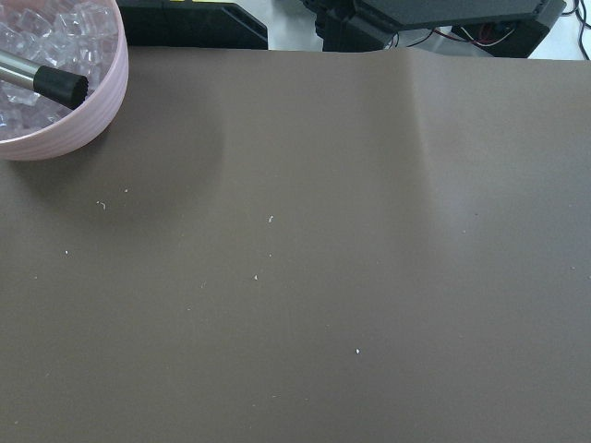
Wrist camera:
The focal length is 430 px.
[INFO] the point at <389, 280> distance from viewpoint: 40.7cm.
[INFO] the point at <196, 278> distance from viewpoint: 40.2cm.
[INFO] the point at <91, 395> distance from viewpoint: 36.8cm.
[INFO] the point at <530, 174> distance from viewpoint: 44.6cm.
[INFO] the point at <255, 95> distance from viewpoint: 46.6cm.
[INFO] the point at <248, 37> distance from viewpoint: 48.0cm.
